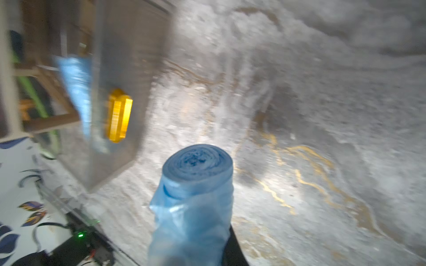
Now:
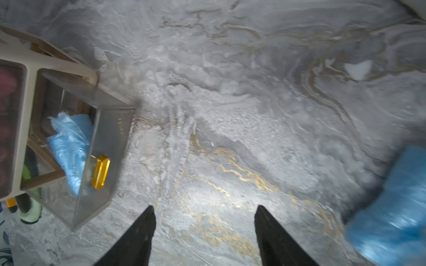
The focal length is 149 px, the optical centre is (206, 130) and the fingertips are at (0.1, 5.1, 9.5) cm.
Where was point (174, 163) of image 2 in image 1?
[217, 145]
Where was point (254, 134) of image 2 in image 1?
[393, 142]
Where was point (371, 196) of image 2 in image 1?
out of view
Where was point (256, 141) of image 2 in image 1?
[392, 156]
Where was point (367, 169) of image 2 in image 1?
out of view
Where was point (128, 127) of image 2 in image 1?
[154, 75]
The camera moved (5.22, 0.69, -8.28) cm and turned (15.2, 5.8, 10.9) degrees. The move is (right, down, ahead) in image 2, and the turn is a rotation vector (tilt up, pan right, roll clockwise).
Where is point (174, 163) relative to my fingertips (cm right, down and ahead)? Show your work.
In image 1: (217, 145)
Lens distortion: small
Without the rotation = (217, 145) rotated by (-15.2, -5.8, -10.9) degrees = (209, 186)
Disparity in x = 209 − 174 = 35 px
Pixels from centre = 209 − 206 = 3 px
Depth = (focal length × move right − pixels from centre × move ahead) / disparity = (149 × 5.22 − 3 × (-8.28)) / 35 = (777.78 − (-24.84)) / 35 = 802.62 / 35 = 22.9 cm
Right of the camera ≈ -5.0 cm
Down from the camera ≈ 4.7 cm
Offset = (right, down, depth) − fingertips = (-5.0, 4.7, 22.9) − (0.1, 5.1, 9.5) = (-5.1, -0.4, 13.4) cm
Between the fingers? no
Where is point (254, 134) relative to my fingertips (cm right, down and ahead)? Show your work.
In image 1: (393, 142)
Lens distortion: small
Without the rotation = (393, 142) rotated by (-15.2, -5.8, -10.9) degrees = (365, 147)
Disparity in x = 365 − 254 = 111 px
Pixels from centre = 365 − 206 = 159 px
Depth = (focal length × move right − pixels from centre × move ahead) / disparity = (149 × 5.22 − 159 × (-8.28)) / 111 = (777.78 − (-1316.52)) / 111 = 2094.3 / 111 = 18.9 cm
Right of the camera = (x − centre x) × depth / focal length = (254 − 206) × 18.9 / 149 = 6.1 cm
Down from the camera = (y − centre y) × depth / focal length = (134 − 130) × 18.9 / 149 = 0.5 cm
Offset = (right, down, depth) − fingertips = (6.1, 0.5, 18.9) − (0.1, 5.1, 9.5) = (6.0, -4.6, 9.4) cm
Between the fingers? no
